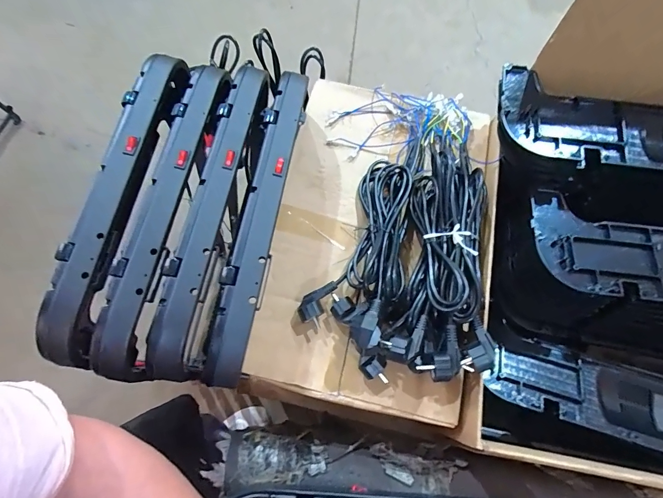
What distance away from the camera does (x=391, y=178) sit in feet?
2.01

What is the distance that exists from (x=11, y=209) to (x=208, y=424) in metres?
1.39

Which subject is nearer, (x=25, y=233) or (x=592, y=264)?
(x=592, y=264)

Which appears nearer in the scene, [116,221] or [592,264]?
[116,221]

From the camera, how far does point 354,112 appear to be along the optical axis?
66.2 centimetres

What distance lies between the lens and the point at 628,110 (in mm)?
555

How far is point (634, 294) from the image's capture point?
0.50 m

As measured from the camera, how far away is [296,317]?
1.781ft

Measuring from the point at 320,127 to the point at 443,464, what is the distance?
583 mm

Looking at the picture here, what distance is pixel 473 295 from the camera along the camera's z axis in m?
0.48

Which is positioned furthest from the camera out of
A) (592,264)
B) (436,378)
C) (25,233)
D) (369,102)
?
(25,233)

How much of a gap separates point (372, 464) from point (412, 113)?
1.932 ft

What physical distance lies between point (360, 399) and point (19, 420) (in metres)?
0.37

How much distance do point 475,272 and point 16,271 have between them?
1.89 metres

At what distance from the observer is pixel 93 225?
1.443 feet

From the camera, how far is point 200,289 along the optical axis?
1.415 ft

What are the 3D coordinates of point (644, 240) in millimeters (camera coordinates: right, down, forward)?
(463, -13, 529)

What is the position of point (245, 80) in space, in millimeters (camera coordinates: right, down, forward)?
(-128, -251, 533)

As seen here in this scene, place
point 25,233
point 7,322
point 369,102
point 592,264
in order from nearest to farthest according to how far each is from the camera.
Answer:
point 592,264 < point 369,102 < point 7,322 < point 25,233

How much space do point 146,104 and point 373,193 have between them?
36.7 centimetres

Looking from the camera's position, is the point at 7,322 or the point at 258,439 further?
the point at 7,322

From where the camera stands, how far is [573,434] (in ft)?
1.90

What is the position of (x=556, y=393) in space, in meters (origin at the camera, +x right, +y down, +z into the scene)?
(0.337, 0.215, 0.534)
